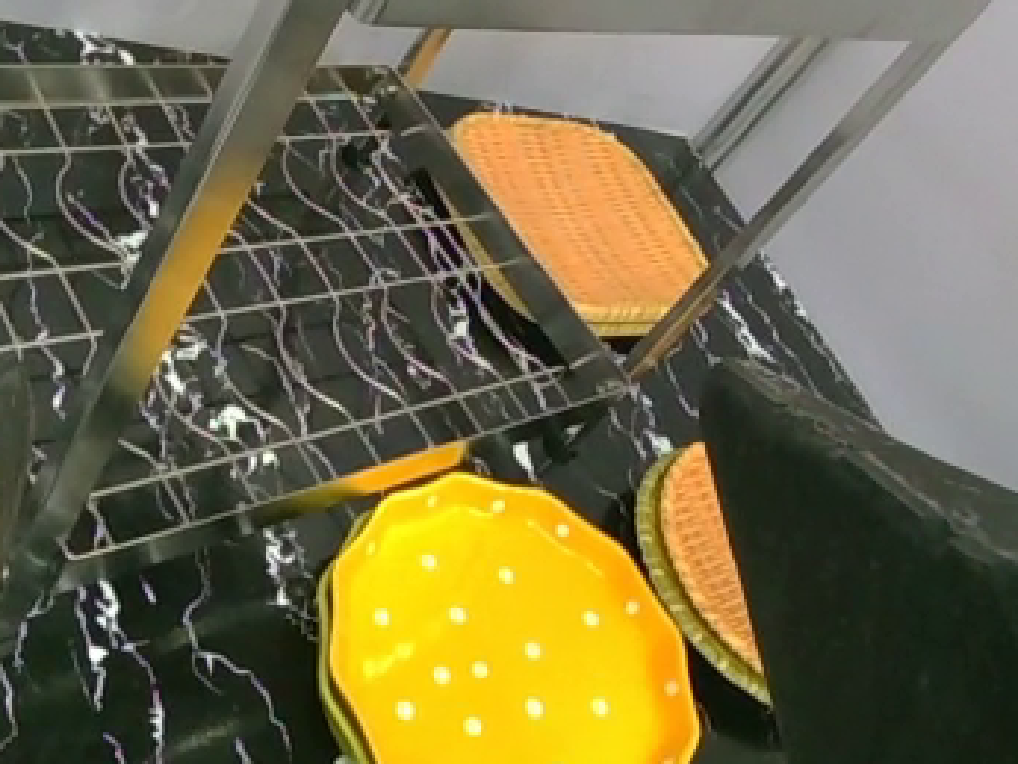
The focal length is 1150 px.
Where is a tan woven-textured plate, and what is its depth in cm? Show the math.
Position in the image: (677, 508)
Endpoints: (663, 459), (719, 670)
Span in the image = √((719 − 663)² + (670 − 459)²) = 218 px
Actual span ≈ 13.1 cm
Depth = focal length × actual span / span in the image = 1150 × 13.1 / 218 = 69.1 cm
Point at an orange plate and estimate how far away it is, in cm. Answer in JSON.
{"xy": [509, 665], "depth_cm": 56.2}
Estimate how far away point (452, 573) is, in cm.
58.6
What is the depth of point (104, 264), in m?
0.656
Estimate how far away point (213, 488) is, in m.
0.586
